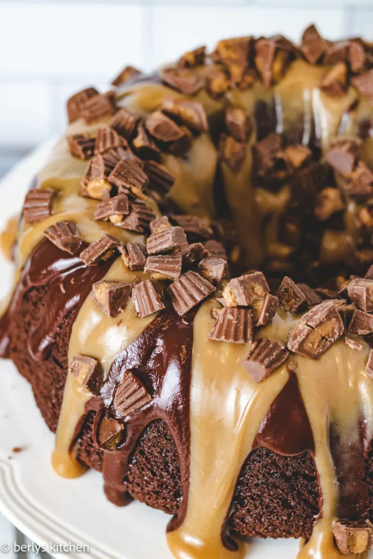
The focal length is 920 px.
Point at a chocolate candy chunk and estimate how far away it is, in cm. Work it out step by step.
Pixel: (317, 331)
Edges: (296, 352), (336, 308)
Size in the image = sqrt((336 - 296)^2 + (352 - 308)^2) = 59 px
Physical size ≈ 1.9 cm
Distance from the camera = focal length * physical size / size in the image = 920 * 1.9 / 59 = 29.6 cm
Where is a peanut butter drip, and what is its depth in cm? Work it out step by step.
Pixel: (97, 347)
Edges: (55, 471), (125, 266)
Size in the image = sqrt((125 - 55)^2 + (471 - 266)^2) = 217 px
Physical size ≈ 7.4 cm
Distance from the camera = focal length * physical size / size in the image = 920 * 7.4 / 217 = 31.4 cm
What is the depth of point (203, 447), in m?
0.296
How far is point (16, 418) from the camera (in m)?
0.357
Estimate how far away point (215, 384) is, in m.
0.293
